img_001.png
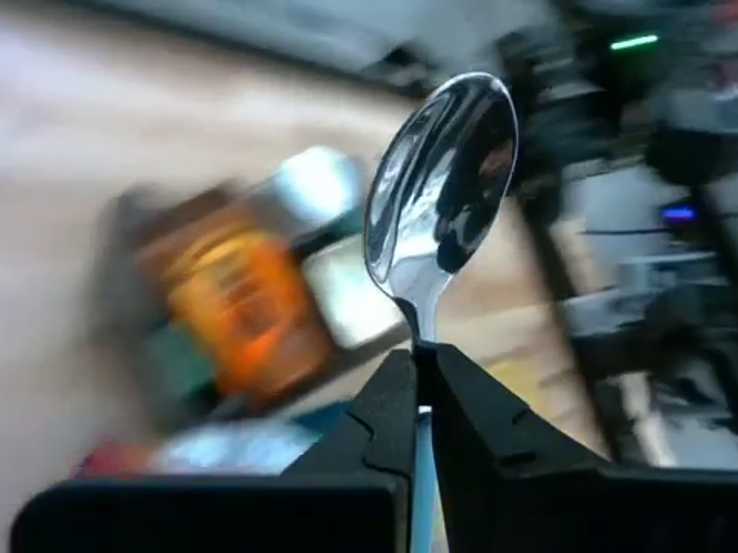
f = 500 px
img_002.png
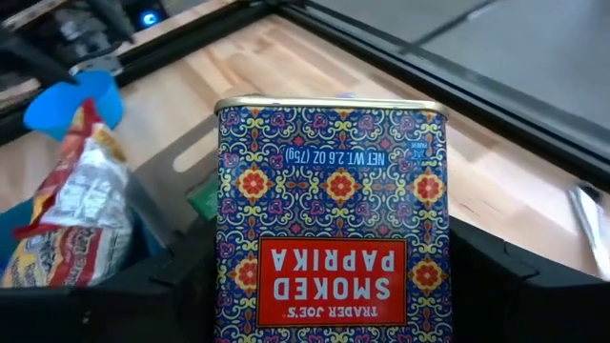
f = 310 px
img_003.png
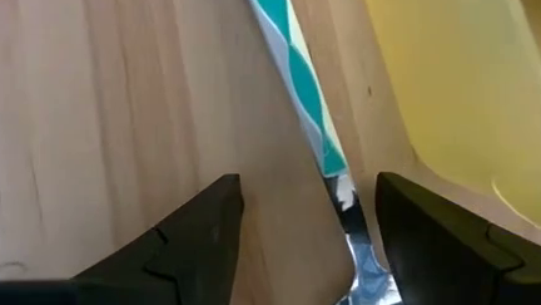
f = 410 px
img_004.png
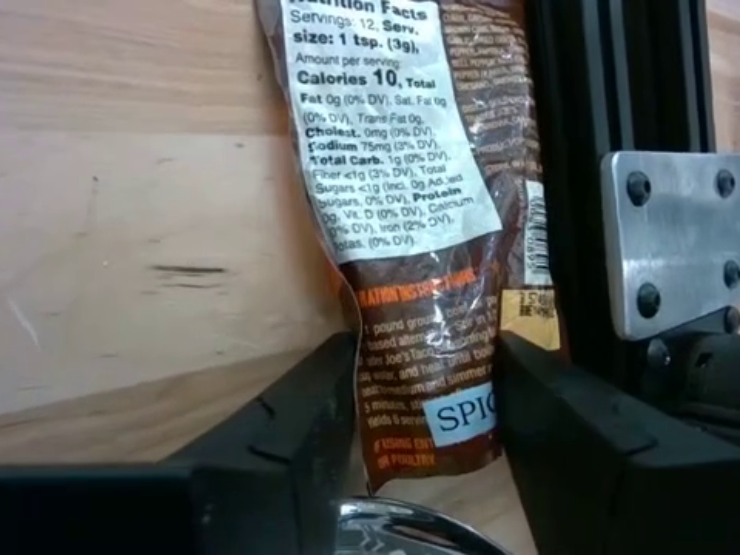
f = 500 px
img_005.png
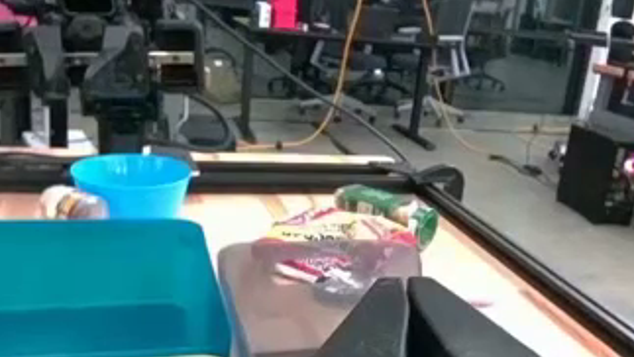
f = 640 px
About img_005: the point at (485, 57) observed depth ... 525.0 cm
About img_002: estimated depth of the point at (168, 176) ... 26.1 cm
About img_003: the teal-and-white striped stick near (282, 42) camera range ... 10.8 cm
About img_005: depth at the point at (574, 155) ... 346.2 cm
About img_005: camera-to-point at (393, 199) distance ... 68.0 cm
